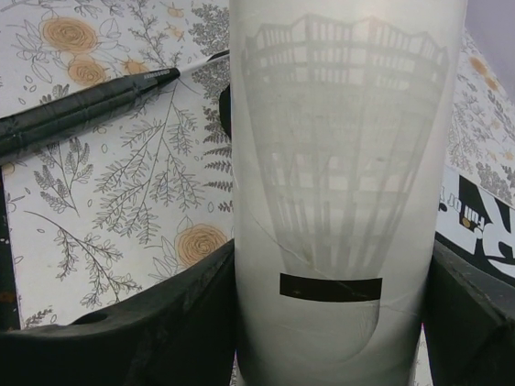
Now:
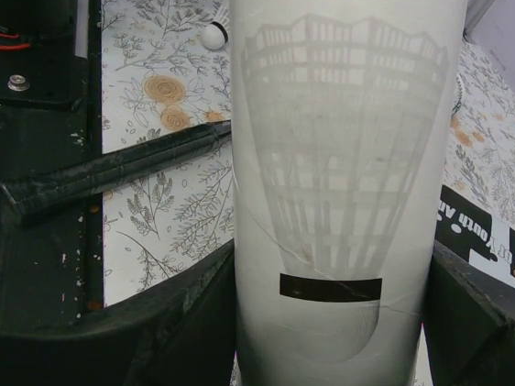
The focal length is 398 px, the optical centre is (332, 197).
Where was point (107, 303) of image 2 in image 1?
[23, 295]
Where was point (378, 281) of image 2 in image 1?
moved
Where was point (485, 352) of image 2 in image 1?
on the gripper
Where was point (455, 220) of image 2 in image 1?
hidden
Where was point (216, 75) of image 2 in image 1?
[134, 16]
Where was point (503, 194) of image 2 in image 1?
[454, 140]
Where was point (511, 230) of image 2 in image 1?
[461, 177]
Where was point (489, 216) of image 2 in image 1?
hidden
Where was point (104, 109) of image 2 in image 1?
out of view
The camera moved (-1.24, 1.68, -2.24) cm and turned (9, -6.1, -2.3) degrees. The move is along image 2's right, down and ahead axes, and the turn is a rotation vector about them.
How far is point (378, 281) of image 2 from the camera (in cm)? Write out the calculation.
Same point in image 1: it moved, so can't triangulate
Depth by eye ~ 9.8 cm
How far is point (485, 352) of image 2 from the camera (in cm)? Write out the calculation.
Same point in image 1: it moves with the camera, so can't triangulate
Depth by eye ~ 8.0 cm
